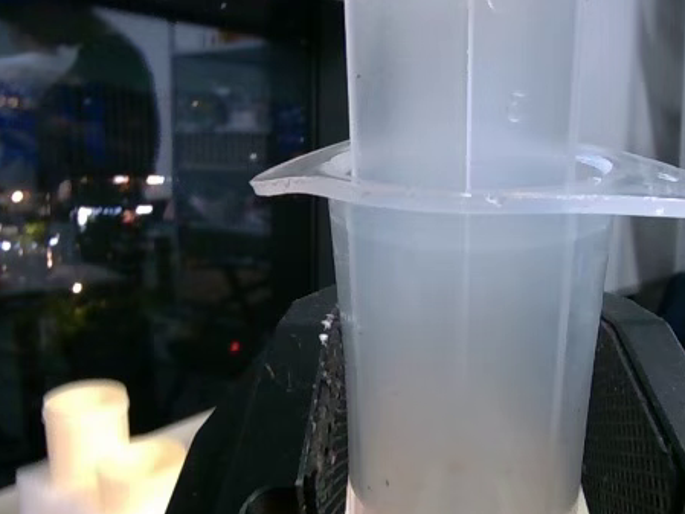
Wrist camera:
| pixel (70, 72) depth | 98.1 cm |
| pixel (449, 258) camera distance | 7.0 cm |
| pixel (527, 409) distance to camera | 7.5 cm |
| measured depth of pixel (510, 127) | 7.0 cm |
